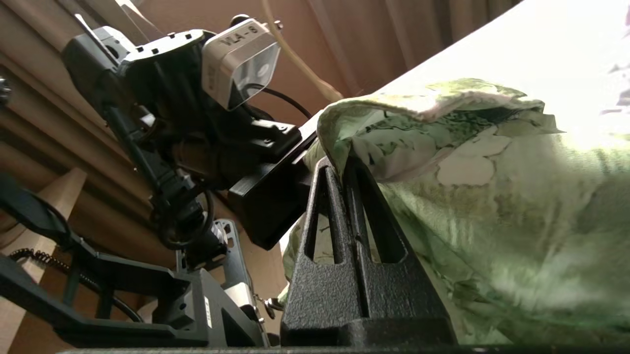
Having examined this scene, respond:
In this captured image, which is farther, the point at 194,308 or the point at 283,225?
the point at 194,308

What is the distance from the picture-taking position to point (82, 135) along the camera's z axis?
1.339 m

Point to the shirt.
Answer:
(468, 196)

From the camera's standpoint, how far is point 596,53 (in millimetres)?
629

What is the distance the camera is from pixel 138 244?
1698 mm

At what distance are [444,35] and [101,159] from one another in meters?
1.817

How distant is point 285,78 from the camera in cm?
176.5

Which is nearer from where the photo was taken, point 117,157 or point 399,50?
point 117,157

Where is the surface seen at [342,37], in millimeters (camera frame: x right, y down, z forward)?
(140, -766, 1709)

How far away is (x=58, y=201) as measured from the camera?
1133 mm

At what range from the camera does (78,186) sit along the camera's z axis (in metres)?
1.286

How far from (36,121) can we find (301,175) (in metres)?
1.511

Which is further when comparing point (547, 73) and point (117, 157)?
point (117, 157)

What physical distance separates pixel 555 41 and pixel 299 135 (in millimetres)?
774

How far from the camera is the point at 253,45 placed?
0.574ft

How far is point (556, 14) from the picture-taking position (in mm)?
741

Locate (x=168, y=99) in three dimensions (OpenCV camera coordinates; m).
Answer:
(-0.108, -0.058, 0.229)

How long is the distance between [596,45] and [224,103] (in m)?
0.802
